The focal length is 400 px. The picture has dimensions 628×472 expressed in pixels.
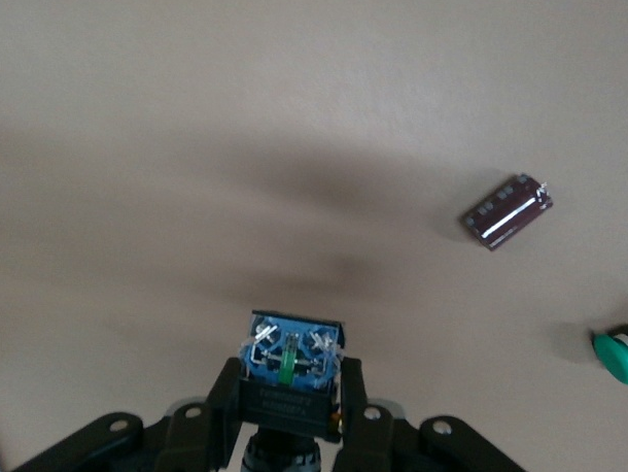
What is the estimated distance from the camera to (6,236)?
33.3 cm

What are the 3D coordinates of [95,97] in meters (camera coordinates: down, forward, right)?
(-0.103, 0.297, -0.163)

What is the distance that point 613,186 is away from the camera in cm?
27.5

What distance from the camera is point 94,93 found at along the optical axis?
11.67 inches

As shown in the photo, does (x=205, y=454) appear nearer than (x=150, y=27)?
Yes

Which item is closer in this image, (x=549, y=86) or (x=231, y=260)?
(x=549, y=86)

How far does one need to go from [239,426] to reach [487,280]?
0.23m

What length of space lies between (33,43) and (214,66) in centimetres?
13.6

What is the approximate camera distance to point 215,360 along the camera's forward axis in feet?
1.12

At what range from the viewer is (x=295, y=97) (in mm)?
282

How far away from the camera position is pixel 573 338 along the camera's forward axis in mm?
306

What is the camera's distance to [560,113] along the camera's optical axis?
0.876ft

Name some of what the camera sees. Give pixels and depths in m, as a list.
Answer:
- little dark maroon cylindrical capacitor (508, 210): 0.263 m
- small push button (290, 372): 0.142 m
- green-capped push button (619, 359): 0.281 m

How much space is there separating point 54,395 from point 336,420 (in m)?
0.35

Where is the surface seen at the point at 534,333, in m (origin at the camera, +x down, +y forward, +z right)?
(0.077, 0.308, 0.174)

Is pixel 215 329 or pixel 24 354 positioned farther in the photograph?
pixel 24 354

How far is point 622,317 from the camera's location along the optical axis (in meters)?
0.30

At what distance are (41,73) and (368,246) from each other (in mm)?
275
